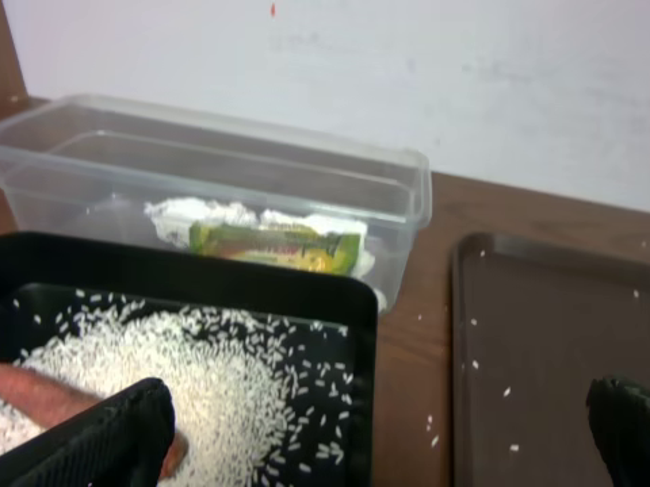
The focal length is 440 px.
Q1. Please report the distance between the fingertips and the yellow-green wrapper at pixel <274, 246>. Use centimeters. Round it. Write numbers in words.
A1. twenty-three centimetres

